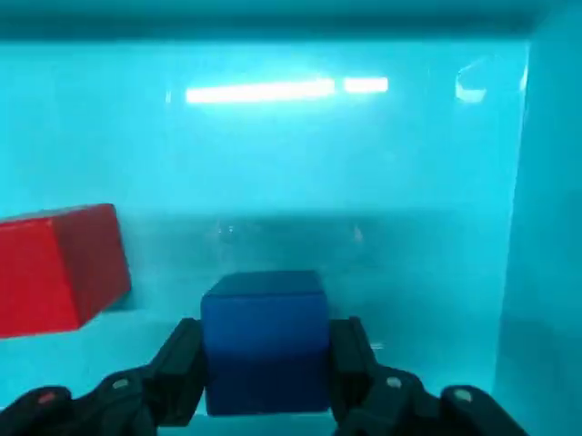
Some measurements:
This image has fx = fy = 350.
How far away from the viewer does the box floor at (364, 163) sit?
It's about 18.1cm away.

I'd like the distance from the camera to the red block at (59, 269).
About 13.8cm from the camera.

Camera-to-blue block at (265, 341) range?
Roughly 12.2cm from the viewpoint.

